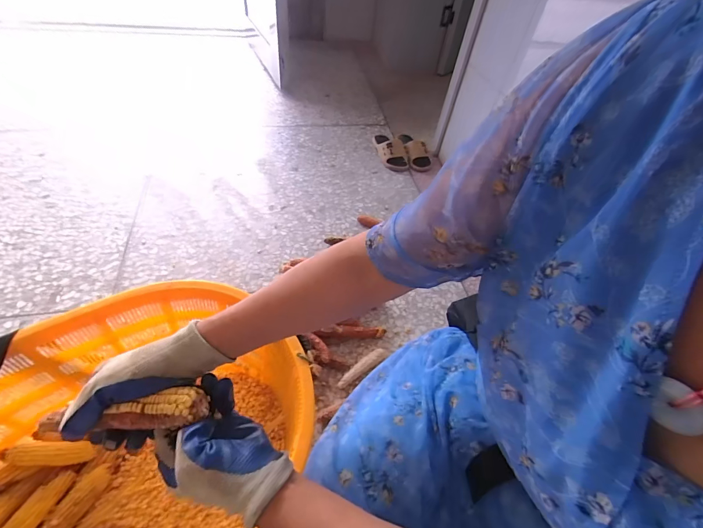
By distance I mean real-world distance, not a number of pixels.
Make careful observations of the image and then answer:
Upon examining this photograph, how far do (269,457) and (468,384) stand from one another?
0.227 meters

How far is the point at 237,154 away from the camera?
5.009 ft

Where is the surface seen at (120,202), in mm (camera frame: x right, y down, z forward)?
(-829, -220, 1251)

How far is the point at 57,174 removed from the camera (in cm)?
132.9

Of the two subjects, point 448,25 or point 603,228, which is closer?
point 603,228

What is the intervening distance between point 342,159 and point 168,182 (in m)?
0.720

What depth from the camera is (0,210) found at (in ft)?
3.945

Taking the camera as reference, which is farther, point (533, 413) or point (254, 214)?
point (254, 214)

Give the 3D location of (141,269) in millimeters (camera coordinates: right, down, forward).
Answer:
(-644, 17, 1069)

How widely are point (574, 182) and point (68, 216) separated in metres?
1.496

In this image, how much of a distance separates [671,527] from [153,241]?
4.225ft

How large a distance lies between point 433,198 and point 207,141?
177.5 centimetres

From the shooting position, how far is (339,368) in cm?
90.2

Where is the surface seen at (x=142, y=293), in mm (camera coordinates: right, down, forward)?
(-383, 55, 638)

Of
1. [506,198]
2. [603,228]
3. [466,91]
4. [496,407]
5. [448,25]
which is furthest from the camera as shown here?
[448,25]

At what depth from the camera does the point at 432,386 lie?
0.417 metres

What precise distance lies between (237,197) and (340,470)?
1.143m

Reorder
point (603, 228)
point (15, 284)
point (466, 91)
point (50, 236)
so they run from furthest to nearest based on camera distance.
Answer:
point (466, 91)
point (50, 236)
point (15, 284)
point (603, 228)

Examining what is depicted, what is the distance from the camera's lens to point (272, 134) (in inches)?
66.38

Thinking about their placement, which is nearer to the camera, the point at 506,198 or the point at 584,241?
the point at 584,241

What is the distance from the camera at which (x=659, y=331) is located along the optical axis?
0.534ft

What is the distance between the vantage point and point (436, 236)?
0.270 metres

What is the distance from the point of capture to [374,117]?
5.949 ft
